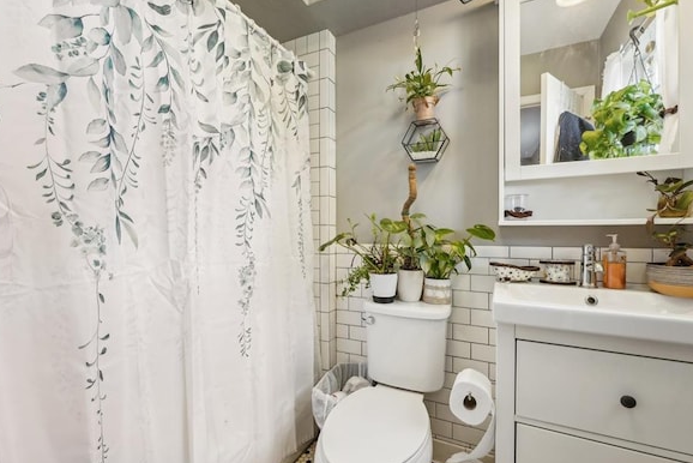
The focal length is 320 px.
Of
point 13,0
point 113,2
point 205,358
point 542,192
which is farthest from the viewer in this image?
point 542,192

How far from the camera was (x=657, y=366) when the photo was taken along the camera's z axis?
2.65 ft

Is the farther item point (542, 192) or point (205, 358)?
point (542, 192)

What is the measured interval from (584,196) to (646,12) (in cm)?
68

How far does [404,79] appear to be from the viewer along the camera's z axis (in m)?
1.63

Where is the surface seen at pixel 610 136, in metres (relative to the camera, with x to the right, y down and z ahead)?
(1.02, -0.37, 1.21)

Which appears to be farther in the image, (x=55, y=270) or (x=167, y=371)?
(x=167, y=371)

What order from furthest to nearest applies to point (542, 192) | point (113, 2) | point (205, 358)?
point (542, 192) > point (205, 358) > point (113, 2)

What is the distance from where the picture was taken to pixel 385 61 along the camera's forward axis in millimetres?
1690

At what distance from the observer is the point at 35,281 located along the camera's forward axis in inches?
29.0

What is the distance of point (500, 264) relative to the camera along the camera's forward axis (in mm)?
1344

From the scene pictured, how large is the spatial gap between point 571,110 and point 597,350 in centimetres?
95

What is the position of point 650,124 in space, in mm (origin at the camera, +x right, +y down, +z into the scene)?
(1122, -396, 1163)

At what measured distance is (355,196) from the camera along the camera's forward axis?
1.78 m

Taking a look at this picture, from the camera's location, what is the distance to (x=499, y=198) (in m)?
1.40

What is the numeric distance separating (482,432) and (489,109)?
4.94ft

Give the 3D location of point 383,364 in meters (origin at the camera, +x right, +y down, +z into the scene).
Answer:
(0.17, 0.61, 1.44)

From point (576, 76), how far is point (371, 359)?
4.90ft

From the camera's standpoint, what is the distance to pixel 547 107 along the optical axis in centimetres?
132

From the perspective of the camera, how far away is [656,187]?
111 centimetres

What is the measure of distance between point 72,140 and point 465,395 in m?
1.37

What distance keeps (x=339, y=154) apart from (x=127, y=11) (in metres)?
1.11

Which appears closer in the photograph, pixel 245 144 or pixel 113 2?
pixel 113 2
